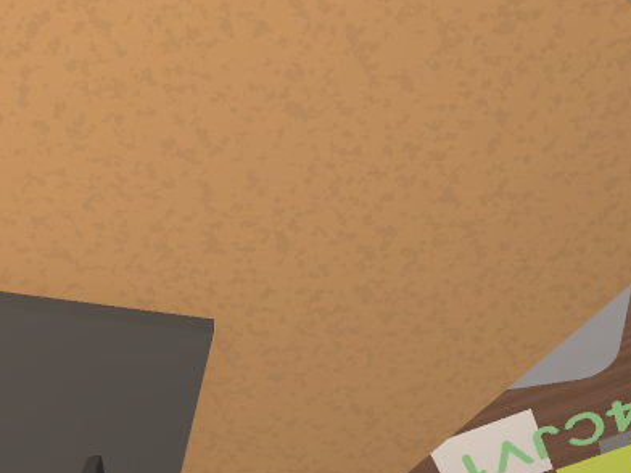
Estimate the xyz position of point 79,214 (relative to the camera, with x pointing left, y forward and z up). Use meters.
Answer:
(0.048, 0.134, 0.004)

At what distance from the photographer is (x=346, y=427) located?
0.18 meters

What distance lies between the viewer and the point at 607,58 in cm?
13.0

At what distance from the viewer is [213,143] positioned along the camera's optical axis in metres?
0.13

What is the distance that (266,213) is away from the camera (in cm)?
13.9

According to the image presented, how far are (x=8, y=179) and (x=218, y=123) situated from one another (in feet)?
0.14

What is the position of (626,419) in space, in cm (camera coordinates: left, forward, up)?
(-14.7, 32.5, -8.6)

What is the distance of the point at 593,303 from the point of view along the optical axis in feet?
0.54

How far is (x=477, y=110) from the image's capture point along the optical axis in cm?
13.3

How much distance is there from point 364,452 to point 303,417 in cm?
2.3

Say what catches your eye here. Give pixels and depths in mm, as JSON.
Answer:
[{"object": "tile", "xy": [66, 390], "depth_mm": 153}, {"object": "box", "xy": [263, 177], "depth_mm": 135}]

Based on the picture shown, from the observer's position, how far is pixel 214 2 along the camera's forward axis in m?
0.12

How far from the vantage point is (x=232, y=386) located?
6.51 inches
